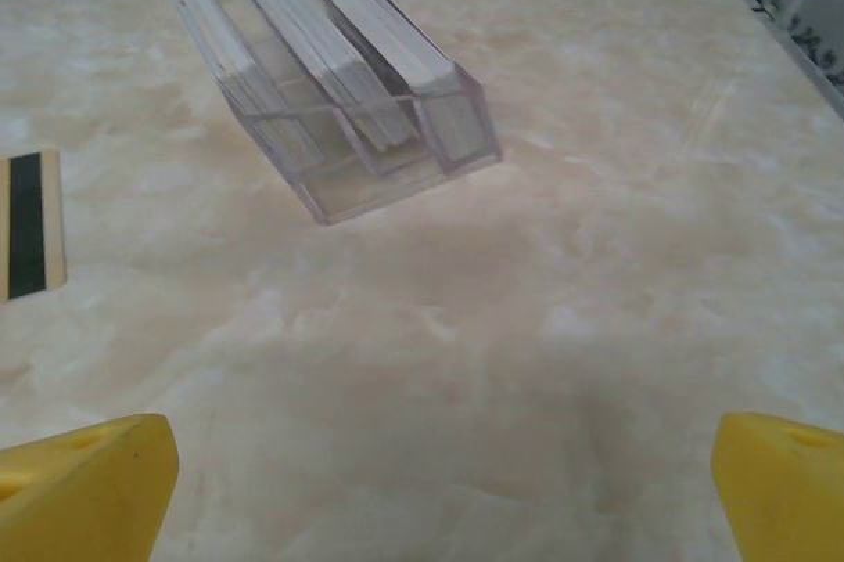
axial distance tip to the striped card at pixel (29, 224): 5.3 inches
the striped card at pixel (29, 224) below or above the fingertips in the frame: above
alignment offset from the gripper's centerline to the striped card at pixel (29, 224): left: 6.8 inches / down: 0.8 inches
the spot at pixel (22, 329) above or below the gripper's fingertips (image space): above
